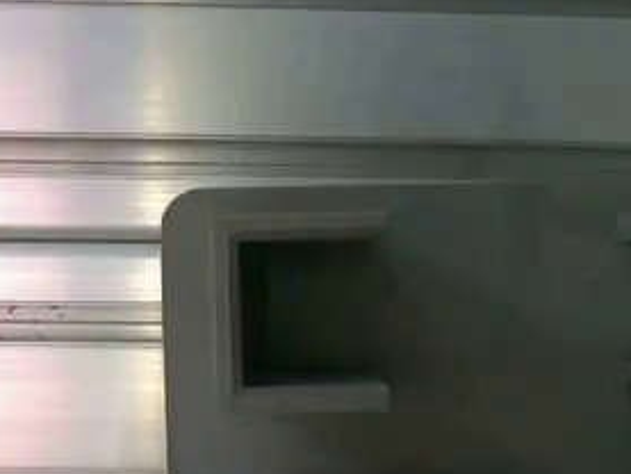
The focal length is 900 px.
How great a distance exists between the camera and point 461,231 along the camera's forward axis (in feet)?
0.694

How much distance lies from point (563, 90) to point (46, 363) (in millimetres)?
140

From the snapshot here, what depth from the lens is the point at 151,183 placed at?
21.6 cm

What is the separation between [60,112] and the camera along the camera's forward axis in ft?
0.708

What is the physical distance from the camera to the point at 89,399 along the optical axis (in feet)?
0.697

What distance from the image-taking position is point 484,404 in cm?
21.0

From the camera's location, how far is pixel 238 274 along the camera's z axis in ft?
0.567

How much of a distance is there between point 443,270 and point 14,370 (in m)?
0.104

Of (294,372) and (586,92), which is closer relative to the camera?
(294,372)

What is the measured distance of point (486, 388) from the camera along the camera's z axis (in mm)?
210

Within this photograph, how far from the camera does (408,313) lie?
0.210 metres

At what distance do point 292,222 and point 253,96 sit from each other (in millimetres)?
55

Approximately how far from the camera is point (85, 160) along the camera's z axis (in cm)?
21.7

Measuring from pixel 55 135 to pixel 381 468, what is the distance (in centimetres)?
11.0

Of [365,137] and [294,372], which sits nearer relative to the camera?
[294,372]

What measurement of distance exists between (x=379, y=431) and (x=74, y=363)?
2.92 inches

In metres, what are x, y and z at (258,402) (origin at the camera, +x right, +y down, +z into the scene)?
(-0.011, 0.032, 0.170)

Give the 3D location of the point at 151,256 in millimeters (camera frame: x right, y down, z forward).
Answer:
(-39, 5, 215)

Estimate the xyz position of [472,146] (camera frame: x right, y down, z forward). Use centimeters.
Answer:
(3.8, -2.1, 21.9)

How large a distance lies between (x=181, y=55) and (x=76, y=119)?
0.029m
